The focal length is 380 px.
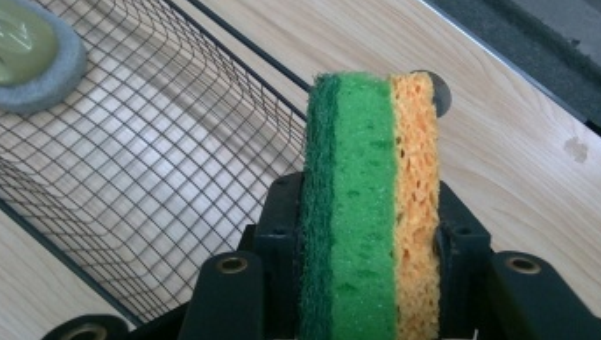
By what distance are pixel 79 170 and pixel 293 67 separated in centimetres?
18.3

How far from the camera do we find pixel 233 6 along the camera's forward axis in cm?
34.1

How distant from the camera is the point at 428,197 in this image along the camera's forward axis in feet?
0.24

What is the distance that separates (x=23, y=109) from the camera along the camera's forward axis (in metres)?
0.28

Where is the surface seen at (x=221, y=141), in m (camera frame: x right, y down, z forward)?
(-0.061, -0.022, 0.300)

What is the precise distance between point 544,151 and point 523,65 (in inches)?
37.18

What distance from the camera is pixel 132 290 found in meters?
0.26

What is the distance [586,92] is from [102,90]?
1322 millimetres

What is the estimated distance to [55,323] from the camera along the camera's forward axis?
0.25m

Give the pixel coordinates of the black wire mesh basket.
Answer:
(155,170)

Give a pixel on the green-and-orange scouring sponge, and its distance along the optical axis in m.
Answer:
(372, 232), 0.071 m

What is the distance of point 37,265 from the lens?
261 millimetres

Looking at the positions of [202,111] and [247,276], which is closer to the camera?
[247,276]

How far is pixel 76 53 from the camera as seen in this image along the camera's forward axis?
0.948 ft

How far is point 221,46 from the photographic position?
0.24 meters

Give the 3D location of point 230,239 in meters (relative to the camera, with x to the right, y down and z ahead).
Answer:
(-0.050, 0.050, 0.279)

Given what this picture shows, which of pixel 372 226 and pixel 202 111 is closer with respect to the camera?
pixel 372 226

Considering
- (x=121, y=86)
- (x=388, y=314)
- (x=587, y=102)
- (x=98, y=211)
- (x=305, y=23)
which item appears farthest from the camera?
(x=587, y=102)
